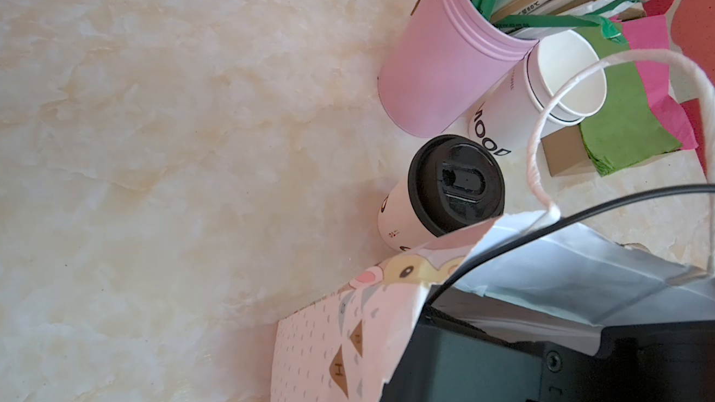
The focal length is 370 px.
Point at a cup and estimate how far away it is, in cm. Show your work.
Position in the image: (453, 53)
Edges: (410, 18), (482, 95)
Size in the image = √((482 − 410)² + (95 − 18)²) = 105 px
True size ≈ 9.6 cm
Distance from the camera = focal length × true size / size in the image = 370 × 9.6 / 105 = 33.8 cm
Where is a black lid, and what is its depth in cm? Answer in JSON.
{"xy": [457, 189], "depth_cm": 28.9}
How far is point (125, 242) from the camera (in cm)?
31.4
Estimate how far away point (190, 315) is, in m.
0.321
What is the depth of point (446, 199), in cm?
28.1
